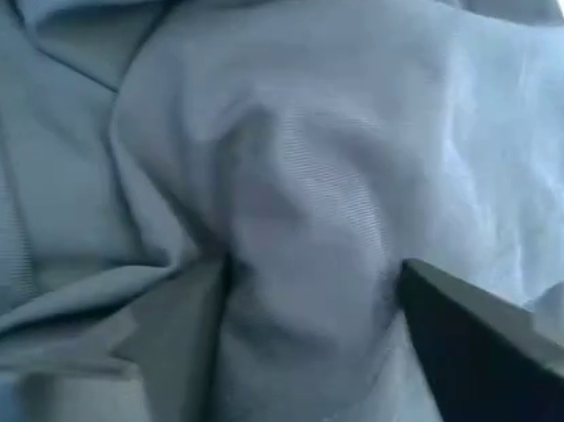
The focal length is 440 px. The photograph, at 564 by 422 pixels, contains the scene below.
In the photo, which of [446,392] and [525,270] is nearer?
[446,392]

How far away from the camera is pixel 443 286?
0.289ft

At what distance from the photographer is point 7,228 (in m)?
0.092

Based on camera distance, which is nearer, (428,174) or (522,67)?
(428,174)

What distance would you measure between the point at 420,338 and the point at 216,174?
0.057 m

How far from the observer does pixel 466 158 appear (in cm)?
11.9

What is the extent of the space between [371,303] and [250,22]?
0.071 metres

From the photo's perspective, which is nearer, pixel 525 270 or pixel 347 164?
pixel 347 164

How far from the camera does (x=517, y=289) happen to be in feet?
0.430

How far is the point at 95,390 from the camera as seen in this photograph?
46mm

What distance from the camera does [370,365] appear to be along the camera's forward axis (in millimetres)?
95

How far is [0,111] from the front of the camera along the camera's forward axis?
0.315ft

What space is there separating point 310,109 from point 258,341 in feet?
0.166

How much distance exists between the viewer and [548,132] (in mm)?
145

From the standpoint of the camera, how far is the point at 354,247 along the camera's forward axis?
0.093m

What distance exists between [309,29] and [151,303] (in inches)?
2.85

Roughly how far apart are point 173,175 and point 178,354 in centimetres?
4.3

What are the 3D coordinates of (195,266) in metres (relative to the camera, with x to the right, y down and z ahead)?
(-0.020, 0.013, 0.099)

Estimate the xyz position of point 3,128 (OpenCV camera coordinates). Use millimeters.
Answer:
(-62, -18, 95)

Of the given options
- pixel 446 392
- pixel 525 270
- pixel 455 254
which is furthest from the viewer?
pixel 525 270

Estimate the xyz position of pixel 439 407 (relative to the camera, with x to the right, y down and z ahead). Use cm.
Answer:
(3.2, 4.0, 8.9)

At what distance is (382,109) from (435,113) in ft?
0.047

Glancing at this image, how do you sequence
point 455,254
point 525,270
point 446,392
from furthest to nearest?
point 525,270, point 455,254, point 446,392
